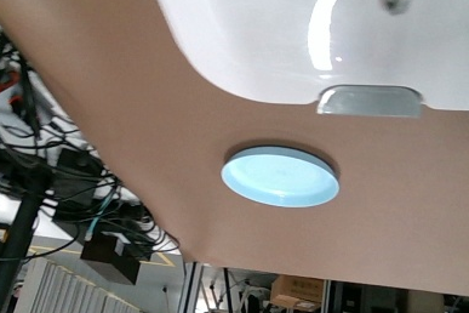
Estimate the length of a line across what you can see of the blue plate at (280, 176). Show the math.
True size ≈ 18.7 cm
Edges: (222, 176), (337, 176)
Size in pixels = 337 − 222 = 115 px
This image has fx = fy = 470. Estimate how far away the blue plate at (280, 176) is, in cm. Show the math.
Distance from the camera = focal length × true size / size in pixels = 470 × 18.7 / 115 = 76.4 cm
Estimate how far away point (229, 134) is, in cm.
68.1
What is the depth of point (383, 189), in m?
0.75
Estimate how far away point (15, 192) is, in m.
0.99
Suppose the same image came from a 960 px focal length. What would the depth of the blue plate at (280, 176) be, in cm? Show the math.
Distance from the camera = focal length × true size / size in pixels = 960 × 18.7 / 115 = 156.1 cm
